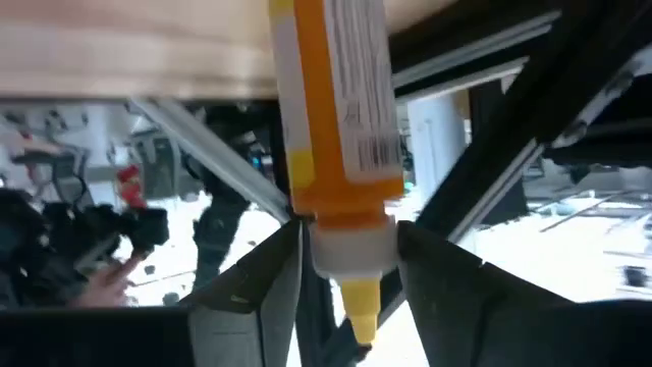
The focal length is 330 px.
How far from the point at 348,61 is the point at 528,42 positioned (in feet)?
0.32

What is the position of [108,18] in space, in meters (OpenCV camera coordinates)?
(-0.071, -0.054, 0.107)

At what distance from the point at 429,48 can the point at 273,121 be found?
5.79 inches

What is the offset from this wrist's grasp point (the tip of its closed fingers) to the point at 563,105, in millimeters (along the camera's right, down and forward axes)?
(77, -47, 10)

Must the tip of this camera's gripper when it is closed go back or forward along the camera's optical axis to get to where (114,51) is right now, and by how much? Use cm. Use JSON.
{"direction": "forward", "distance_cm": 2.2}

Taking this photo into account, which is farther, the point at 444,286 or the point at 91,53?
the point at 91,53

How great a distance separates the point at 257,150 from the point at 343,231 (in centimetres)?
19.0

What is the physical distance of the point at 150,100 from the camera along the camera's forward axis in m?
0.21

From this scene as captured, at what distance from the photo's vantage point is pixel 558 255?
6.294ft

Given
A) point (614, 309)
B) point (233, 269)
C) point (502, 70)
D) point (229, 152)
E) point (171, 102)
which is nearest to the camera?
point (614, 309)

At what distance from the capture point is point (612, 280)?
1809mm

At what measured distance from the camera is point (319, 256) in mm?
96

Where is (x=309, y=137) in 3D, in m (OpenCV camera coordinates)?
(-0.004, -0.013, 0.088)

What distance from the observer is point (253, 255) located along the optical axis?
3.09 inches

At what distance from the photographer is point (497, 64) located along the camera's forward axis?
15.2cm

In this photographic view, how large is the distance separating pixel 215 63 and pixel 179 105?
0.258 feet

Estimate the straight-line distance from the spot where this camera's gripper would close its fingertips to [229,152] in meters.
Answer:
0.17

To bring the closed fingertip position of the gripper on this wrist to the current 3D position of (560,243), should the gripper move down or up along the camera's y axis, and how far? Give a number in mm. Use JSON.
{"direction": "down", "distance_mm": 324}

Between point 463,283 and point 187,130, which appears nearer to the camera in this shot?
point 463,283

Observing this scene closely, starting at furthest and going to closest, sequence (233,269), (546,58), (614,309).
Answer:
(546,58) > (233,269) > (614,309)

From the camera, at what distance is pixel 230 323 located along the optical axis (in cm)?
4.3

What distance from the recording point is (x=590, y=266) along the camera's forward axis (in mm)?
1858

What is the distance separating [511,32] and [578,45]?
2.6 centimetres

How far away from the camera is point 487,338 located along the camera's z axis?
0.06 meters

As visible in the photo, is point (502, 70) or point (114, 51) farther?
point (502, 70)

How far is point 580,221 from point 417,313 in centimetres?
230.0

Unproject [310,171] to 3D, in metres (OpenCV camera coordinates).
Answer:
(-0.004, -0.003, 0.089)
